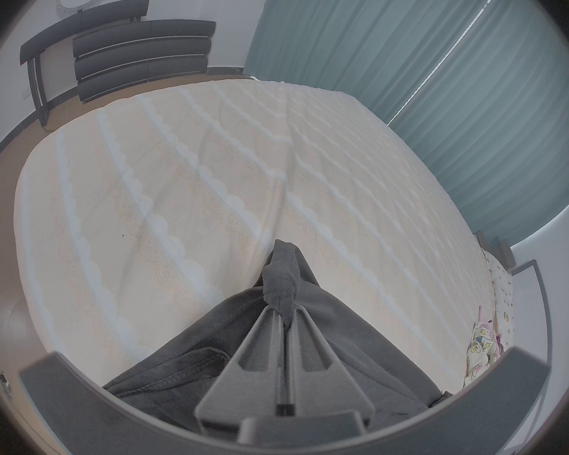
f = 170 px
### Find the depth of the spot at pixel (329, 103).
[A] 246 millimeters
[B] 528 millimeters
B

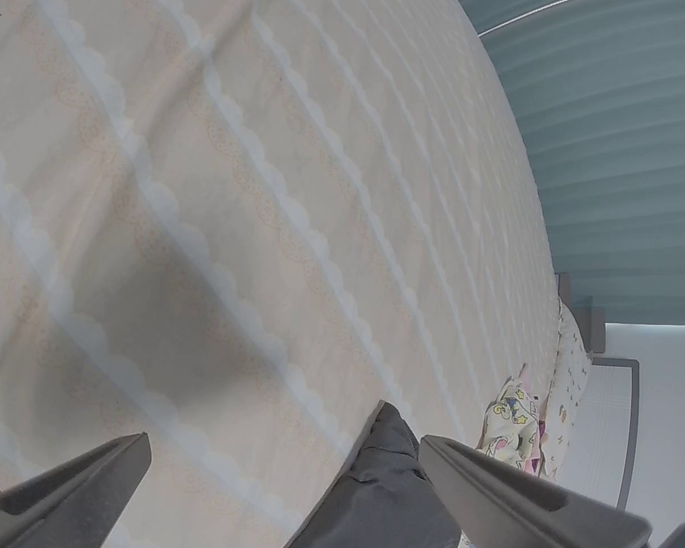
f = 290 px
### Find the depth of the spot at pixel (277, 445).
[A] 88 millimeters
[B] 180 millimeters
B

